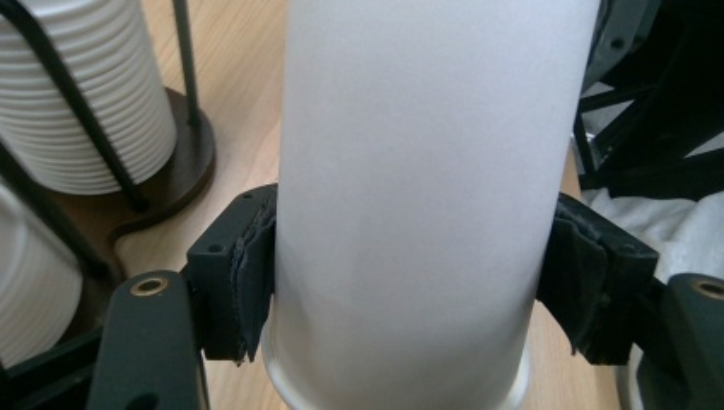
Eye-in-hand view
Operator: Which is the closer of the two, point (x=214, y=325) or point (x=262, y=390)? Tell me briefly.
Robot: Point (x=214, y=325) is closer.
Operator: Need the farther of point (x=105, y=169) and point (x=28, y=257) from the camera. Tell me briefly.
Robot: Point (x=105, y=169) is the farther one.
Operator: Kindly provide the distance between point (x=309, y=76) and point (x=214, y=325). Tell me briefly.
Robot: Best guess: 2 inches.
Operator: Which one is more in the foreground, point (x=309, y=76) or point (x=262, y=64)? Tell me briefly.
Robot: Point (x=309, y=76) is nearer the lens.
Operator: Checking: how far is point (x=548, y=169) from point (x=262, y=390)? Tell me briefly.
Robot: Roughly 6 inches.
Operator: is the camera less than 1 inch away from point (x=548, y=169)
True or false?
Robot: False
